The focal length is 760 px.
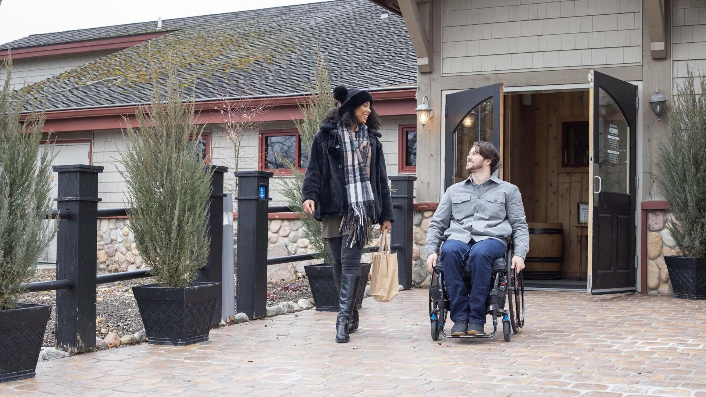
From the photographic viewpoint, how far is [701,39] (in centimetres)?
768

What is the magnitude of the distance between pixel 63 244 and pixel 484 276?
254cm

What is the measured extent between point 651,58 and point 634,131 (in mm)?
770

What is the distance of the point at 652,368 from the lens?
394cm

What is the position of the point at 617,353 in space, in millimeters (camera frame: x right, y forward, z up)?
(1526, 4359, -895)

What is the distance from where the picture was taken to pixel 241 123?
37.6 feet

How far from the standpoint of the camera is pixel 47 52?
16.4 metres

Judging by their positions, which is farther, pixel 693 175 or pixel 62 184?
pixel 693 175

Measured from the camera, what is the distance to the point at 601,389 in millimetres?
3439

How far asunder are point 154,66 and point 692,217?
32.8 ft

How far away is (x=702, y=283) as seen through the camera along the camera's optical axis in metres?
7.32

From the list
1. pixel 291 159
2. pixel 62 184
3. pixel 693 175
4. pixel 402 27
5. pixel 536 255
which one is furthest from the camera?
pixel 402 27

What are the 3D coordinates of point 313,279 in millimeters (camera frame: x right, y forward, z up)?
(-334, 6453, -694)

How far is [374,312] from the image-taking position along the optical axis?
634cm

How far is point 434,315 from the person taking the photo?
191 inches

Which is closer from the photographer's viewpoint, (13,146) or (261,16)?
(13,146)

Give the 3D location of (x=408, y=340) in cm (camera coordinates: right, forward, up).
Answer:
(36, 493, -92)

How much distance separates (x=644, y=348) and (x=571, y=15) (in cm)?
463

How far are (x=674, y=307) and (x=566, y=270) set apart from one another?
3.65m

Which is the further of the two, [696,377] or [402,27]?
[402,27]

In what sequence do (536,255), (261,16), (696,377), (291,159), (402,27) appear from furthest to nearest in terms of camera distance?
(261,16) → (402,27) → (291,159) → (536,255) → (696,377)

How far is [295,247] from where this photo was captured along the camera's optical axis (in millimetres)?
10609

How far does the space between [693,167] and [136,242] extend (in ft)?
17.4
